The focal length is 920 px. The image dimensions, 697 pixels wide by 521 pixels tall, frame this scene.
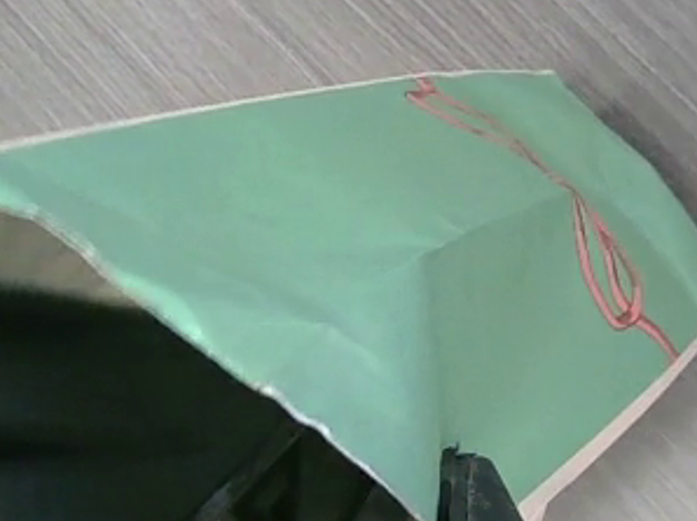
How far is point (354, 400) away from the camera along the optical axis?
4.58 inches

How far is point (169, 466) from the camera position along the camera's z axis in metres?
0.163

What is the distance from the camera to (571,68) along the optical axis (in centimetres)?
38.5

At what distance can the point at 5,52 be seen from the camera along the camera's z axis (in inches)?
19.82

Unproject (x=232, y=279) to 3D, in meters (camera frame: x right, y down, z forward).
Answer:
(-0.015, 0.003, 0.121)

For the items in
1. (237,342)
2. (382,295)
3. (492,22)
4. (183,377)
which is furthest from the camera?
(492,22)

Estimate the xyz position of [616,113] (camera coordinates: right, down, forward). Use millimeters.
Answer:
(111, -61, 378)

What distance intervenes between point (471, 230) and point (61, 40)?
37.8 cm

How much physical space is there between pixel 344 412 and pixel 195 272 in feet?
0.084

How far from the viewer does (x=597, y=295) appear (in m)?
0.208

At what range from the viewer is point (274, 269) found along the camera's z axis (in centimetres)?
12.6

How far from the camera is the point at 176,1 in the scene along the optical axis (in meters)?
0.461

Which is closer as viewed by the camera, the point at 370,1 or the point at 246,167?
the point at 246,167

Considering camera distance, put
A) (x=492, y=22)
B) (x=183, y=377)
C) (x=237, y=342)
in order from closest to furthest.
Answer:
1. (x=237, y=342)
2. (x=183, y=377)
3. (x=492, y=22)

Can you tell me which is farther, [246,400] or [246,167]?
[246,400]

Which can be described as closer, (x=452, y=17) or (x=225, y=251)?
(x=225, y=251)

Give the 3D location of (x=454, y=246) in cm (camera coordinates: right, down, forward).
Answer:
(1.8, -0.2, 15.5)

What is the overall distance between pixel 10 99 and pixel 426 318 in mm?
418

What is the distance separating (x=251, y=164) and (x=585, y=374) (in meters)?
0.086

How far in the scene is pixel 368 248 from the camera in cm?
14.1

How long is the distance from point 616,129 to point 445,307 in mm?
258

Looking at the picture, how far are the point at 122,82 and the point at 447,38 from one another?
0.167m

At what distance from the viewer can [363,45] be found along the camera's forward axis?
1.389 feet
